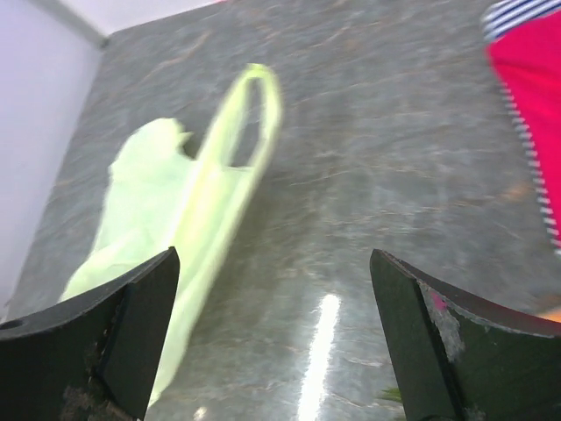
The z-distance from the camera to the spot at pixel (29, 32) is 0.740 metres.
Looking at the spot at pixel (482, 338) and the spot at pixel (29, 132), the camera sits closer to the spot at pixel (482, 338).
From the look of it, the spot at pixel (287, 138) is 0.468 metres from the camera.
From the viewpoint of this photo, the spot at pixel (87, 189) is 0.673 metres away.
From the look of it, the spot at pixel (39, 84) is 0.770 metres from the camera.
The photo places the spot at pixel (115, 103) at a depth of 0.716 metres.
